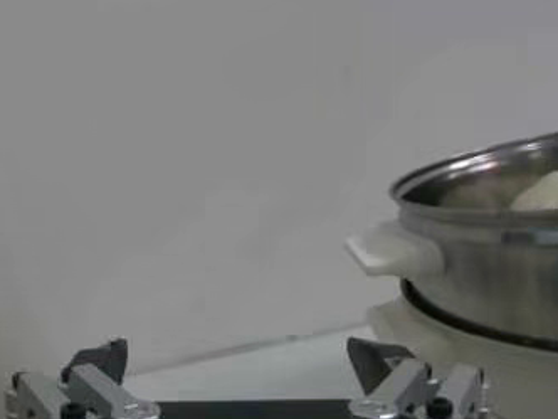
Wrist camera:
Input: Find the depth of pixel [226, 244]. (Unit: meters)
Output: 0.698
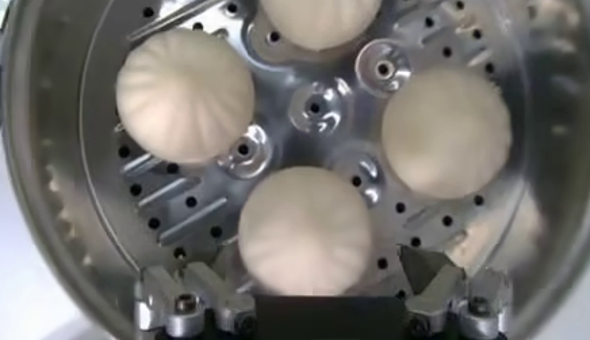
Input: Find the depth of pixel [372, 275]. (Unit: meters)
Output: 0.279
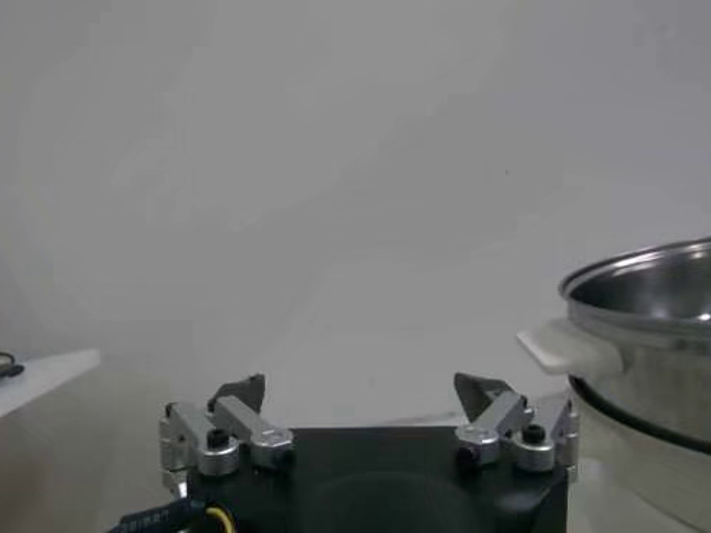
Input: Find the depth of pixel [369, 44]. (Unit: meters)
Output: 0.634
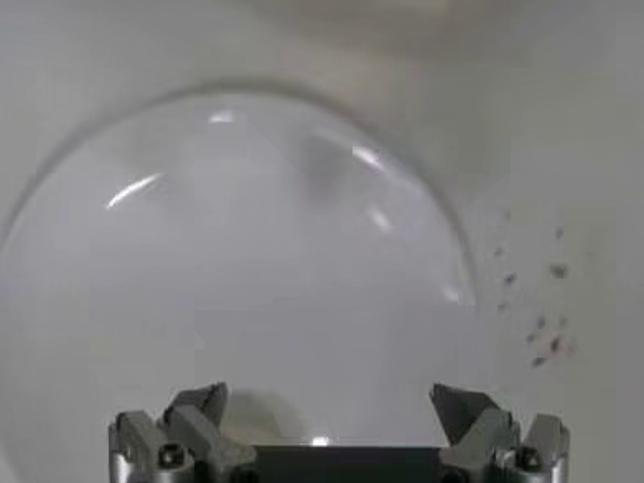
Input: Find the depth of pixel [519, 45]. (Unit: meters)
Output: 0.439
